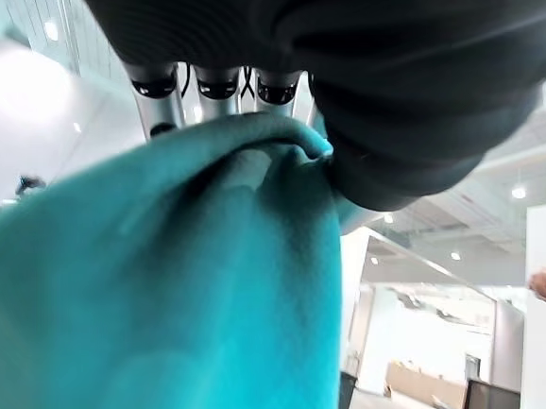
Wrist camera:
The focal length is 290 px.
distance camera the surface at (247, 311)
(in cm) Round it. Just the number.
8
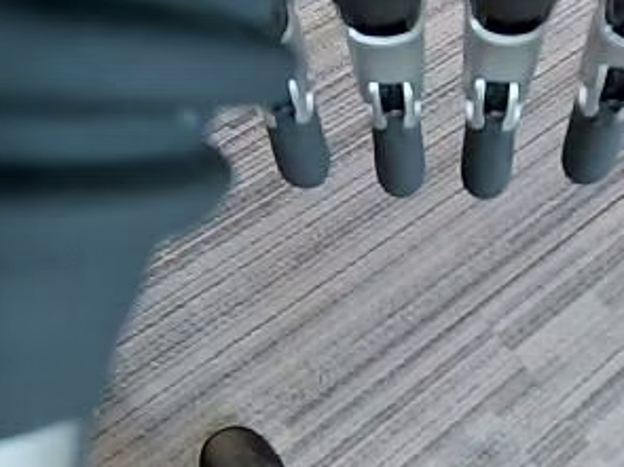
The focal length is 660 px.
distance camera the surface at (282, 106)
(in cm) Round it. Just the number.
20
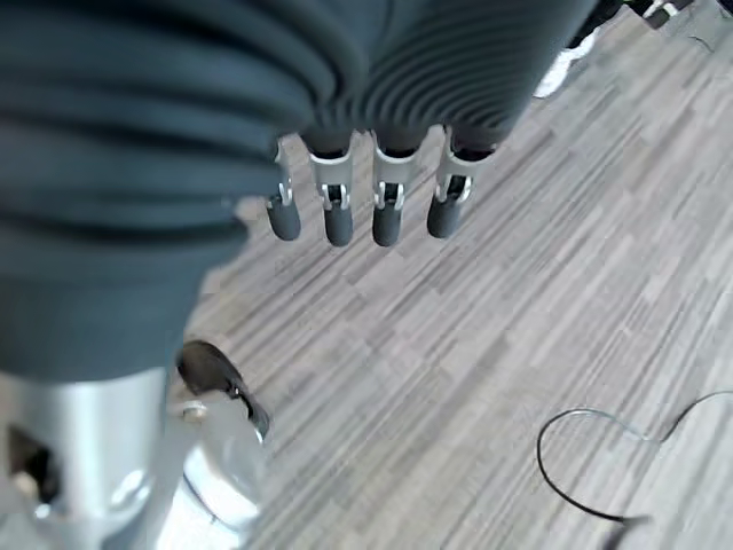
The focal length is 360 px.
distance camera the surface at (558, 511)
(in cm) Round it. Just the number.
68
